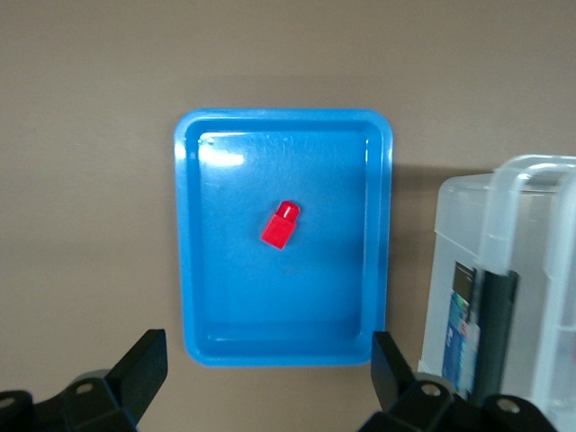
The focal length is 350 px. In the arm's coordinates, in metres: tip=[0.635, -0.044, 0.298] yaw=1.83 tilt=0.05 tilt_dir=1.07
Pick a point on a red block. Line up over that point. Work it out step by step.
Red block: pixel (281, 224)
Spot straight below the gripper: (275, 243)
Offset right in the picture ≈ 0.007 m
Offset up in the picture ≈ 0.024 m
Picture right, in the arm's axes = (cos(yaw), sin(yaw)) = (cos(1.83), sin(1.83)) = (-0.256, 0.967)
Picture up, in the arm's axes = (-sin(yaw), cos(yaw)) = (-0.967, -0.256)
Move = offset right * picture right + offset up * picture up = 0.007 * (-0.256, 0.967) + 0.024 * (-0.967, -0.256) = (-0.025, 0.001) m
Goal = tip + move = (0.635, -0.044) + (-0.025, 0.001) = (0.610, -0.043) m
Length of the move = sqrt((-0.025)^2 + 0.001^2) = 0.025 m
Already lined up (within 0.02 m)? 0.025 >= 0.02, so no
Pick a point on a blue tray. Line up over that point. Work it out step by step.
Blue tray: pixel (191, 271)
Spot straight below the gripper: (275, 243)
Offset right in the picture ≈ -0.110 m
Offset up in the picture ≈ -0.036 m
Picture right, in the arm's axes = (cos(yaw), sin(yaw)) = (cos(1.83), sin(1.83)) = (-0.256, 0.967)
Picture up, in the arm's axes = (-sin(yaw), cos(yaw)) = (-0.967, -0.256)
Move = offset right * picture right + offset up * picture up = -0.110 * (-0.256, 0.967) + (-0.036) * (-0.967, -0.256) = (0.063, -0.097) m
Goal = tip + move = (0.635, -0.044) + (0.063, -0.097) = (0.698, -0.141) m
Length of the move = sqrt(0.063^2 + (-0.097)^2) = 0.116 m
Already lined up (within 0.02 m)? 0.116 >= 0.02, so no
